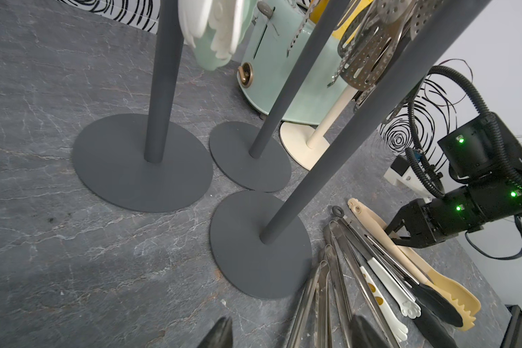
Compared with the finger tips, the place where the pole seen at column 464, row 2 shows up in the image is higher.
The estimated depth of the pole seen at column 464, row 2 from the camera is 11.5 centimeters.
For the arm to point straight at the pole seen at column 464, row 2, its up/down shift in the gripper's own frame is 11.8 centimeters up.
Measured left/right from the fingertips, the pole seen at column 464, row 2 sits 8.9 centimeters right.
